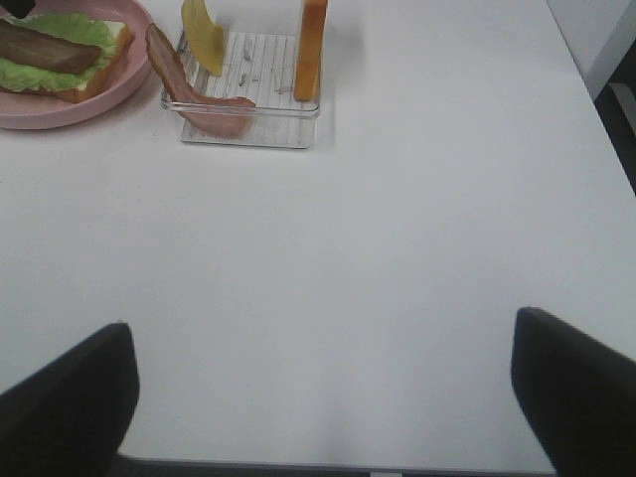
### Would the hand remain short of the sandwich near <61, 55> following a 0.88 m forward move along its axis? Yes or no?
no

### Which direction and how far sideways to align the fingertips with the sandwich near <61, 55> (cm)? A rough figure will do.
23 cm left

